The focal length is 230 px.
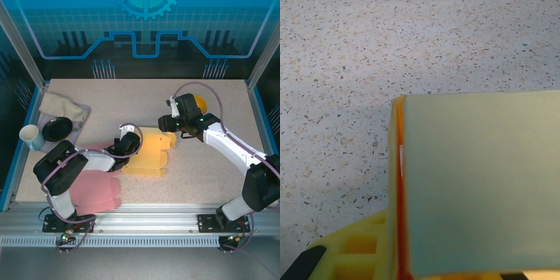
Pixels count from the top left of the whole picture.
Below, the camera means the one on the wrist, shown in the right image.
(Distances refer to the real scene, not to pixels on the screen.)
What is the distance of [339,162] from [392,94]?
7.0cm

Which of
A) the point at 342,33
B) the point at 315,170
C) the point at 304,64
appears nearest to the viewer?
the point at 315,170

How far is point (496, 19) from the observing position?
241 mm

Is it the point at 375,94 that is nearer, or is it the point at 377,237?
the point at 377,237

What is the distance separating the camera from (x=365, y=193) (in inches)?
5.60

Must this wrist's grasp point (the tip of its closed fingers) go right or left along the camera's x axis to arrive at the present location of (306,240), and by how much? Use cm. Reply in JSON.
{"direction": "left", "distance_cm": 5.9}

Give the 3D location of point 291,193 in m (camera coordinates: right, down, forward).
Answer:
(-0.082, 0.034, 0.139)

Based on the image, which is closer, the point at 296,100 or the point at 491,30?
the point at 296,100

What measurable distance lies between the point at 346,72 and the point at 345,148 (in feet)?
0.245

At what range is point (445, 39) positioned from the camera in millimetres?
221

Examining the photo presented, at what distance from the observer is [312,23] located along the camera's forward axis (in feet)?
0.746

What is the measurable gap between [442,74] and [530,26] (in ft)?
0.378

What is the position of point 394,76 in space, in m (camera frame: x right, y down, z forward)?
(-0.022, -0.054, 0.194)

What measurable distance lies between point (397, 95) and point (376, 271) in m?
0.145

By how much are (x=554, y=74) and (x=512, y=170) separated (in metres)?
0.188

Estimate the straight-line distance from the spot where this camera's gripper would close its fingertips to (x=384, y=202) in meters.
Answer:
0.050

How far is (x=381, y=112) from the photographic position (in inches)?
6.87

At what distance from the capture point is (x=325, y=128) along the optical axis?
0.541 ft

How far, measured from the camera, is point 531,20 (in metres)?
0.242

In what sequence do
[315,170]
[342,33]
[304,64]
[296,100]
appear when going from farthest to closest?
[342,33]
[304,64]
[296,100]
[315,170]

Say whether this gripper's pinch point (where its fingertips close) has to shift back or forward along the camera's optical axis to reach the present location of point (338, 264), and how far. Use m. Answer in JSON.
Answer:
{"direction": "back", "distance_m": 0.039}

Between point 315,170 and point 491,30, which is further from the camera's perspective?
point 491,30

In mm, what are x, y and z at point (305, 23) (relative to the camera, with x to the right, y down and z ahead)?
(-120, -122, 228)

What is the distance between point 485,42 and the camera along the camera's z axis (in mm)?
221

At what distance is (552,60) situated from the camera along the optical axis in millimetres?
212

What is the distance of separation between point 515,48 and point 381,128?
150 millimetres

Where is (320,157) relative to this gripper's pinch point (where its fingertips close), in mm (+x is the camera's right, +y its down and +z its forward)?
(-63, -22, 60)
